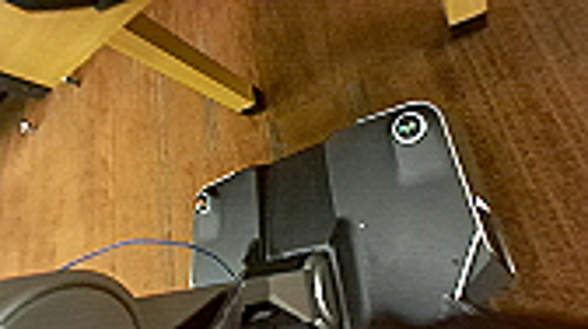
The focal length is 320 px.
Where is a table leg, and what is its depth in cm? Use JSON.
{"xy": [145, 40], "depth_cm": 74.4}
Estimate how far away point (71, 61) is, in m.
0.51
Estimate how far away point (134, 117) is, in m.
1.66
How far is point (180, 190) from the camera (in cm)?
133.2
